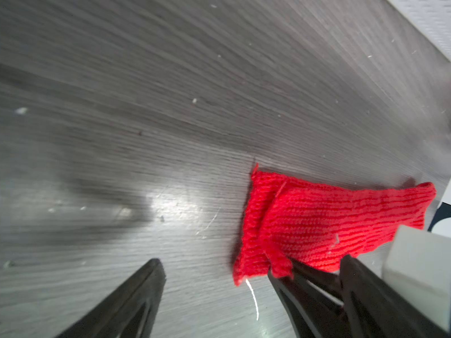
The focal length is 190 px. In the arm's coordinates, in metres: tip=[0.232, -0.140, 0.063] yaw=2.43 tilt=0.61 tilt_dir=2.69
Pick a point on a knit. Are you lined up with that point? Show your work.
Knit: pixel (315, 223)
Spot straight below the gripper: (208, 219)
Error right in the image: about 0.095 m
Error up in the image: about -0.028 m
Image right, in the arm's axes = (cos(yaw), sin(yaw)) = (cos(2.43), sin(2.43)) = (-0.757, 0.653)
Image up, in the arm's axes = (-sin(yaw), cos(yaw)) = (-0.653, -0.757)
Move = error right * image right + error up * image up = 0.095 * (-0.757, 0.653) + (-0.028) * (-0.653, -0.757) = (-0.054, 0.083) m
Target = tip + move = (0.232, -0.140) + (-0.054, 0.083) = (0.178, -0.057) m
Distance to move = sqrt((-0.054)^2 + 0.083^2) = 0.099 m
Lined up (within 0.02 m)? 0.099 >= 0.02, so no
